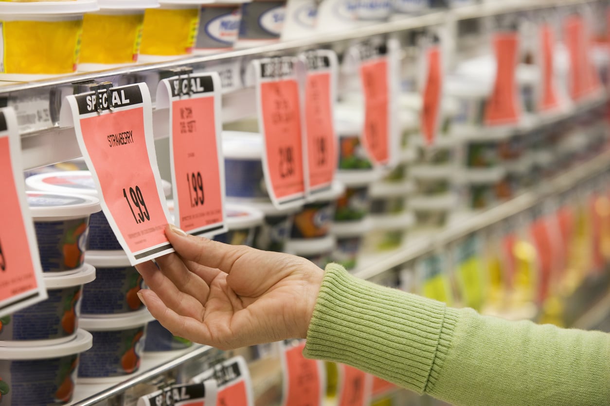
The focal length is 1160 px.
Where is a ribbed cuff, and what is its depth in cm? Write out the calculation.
Pixel: (380, 330)
Opposite edges: (315, 307), (446, 353)
Span in pixels = √((446 - 315)² + (353 - 307)²) = 139 px
Actual span ≈ 14.0 cm
Depth = focal length · actual span / span in pixels = 1160 · 14.0 / 139 = 116.8 cm
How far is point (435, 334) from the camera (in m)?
1.187
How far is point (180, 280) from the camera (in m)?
1.116
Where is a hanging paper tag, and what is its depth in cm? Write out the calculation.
Pixel: (123, 165)
Opposite edges: (101, 92), (151, 259)
Span in pixels = √((151 - 101)² + (259 - 92)²) = 174 px
Actual span ≈ 15.4 cm
Depth = focal length · actual span / span in pixels = 1160 · 15.4 / 174 = 102.7 cm
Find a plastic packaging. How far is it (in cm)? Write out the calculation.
Pixel: (62, 228)
Opposite edges: (61, 193), (62, 274)
Span in pixels = √((62 - 61)² + (274 - 193)²) = 81 px
Actual span ≈ 7.5 cm
Depth = focal length · actual span / span in pixels = 1160 · 7.5 / 81 = 107.4 cm
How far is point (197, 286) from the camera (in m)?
1.136
